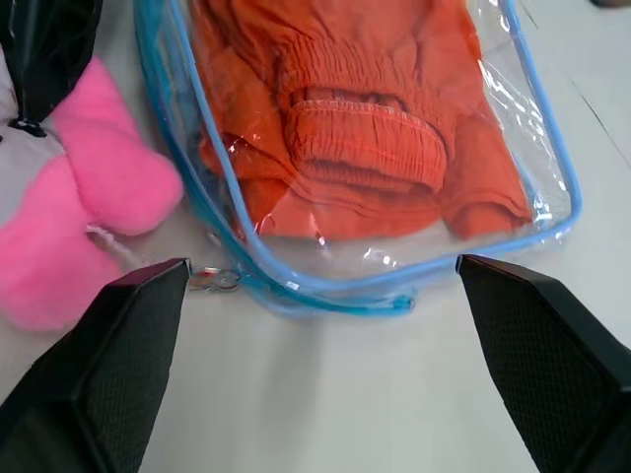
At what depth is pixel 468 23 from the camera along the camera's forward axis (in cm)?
21.7

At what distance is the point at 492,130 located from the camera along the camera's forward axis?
214mm

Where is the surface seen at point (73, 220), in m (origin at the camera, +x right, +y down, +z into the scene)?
(-0.078, -0.005, 0.127)

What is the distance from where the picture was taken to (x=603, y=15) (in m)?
0.37

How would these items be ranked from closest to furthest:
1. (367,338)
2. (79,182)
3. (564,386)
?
(564,386) < (79,182) < (367,338)

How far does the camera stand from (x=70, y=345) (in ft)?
0.20

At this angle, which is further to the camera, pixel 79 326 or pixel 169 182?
pixel 169 182

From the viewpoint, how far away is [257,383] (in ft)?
0.53

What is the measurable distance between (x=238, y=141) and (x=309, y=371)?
101 mm

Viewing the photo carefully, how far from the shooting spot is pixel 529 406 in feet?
0.23

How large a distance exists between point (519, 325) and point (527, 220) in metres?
0.16

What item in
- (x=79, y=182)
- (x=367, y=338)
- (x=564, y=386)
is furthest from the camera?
(x=367, y=338)

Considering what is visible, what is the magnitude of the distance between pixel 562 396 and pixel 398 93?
0.15 metres

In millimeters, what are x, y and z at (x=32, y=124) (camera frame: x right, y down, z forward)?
(-90, -36, 124)

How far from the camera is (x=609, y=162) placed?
0.937ft

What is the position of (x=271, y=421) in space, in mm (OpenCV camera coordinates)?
(-16, 76, 158)

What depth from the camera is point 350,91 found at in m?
0.17

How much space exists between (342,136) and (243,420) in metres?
0.12

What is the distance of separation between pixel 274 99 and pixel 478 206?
117mm

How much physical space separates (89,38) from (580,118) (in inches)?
12.99

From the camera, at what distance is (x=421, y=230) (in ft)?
0.64

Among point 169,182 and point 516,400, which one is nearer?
point 516,400

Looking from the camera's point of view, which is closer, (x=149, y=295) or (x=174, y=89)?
(x=149, y=295)
